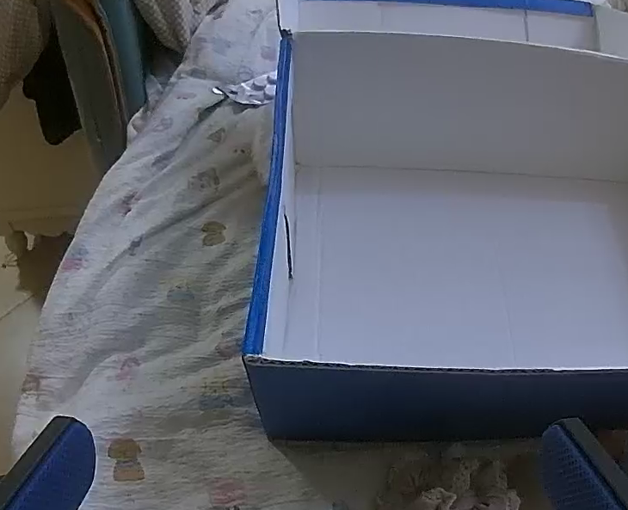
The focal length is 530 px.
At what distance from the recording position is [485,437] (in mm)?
277

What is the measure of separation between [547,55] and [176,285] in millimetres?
308

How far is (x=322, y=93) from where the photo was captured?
35.8 cm

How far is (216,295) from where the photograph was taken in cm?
37.1

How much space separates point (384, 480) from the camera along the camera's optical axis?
0.885ft

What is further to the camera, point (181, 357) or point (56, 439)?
point (181, 357)

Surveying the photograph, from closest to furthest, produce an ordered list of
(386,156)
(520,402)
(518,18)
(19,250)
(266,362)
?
1. (266,362)
2. (520,402)
3. (386,156)
4. (518,18)
5. (19,250)

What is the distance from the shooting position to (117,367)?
32.4 cm

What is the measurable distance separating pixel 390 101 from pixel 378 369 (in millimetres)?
225

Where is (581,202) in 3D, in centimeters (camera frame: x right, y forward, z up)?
(21.8, 39.4, 4.4)

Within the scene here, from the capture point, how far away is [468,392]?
0.705ft

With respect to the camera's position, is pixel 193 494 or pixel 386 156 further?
pixel 386 156

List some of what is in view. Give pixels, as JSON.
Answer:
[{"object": "beige lace scrunchie", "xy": [448, 501]}]

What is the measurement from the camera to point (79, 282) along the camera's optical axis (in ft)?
1.223

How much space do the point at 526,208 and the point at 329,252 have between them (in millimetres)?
160

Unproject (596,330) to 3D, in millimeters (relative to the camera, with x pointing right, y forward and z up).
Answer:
(195, 326, -51)

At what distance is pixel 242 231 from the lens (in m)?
0.417

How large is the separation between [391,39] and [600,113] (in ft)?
0.571
